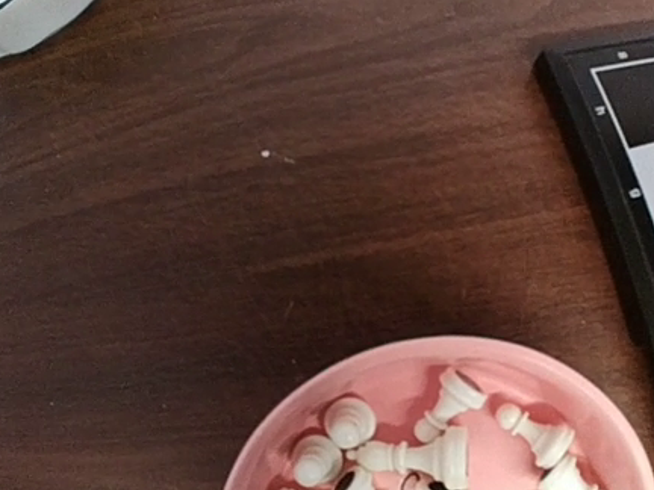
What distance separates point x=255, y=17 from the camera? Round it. 20 cm
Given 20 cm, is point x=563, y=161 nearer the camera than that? yes
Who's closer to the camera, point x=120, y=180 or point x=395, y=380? point x=395, y=380
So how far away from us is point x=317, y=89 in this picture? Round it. 19 cm
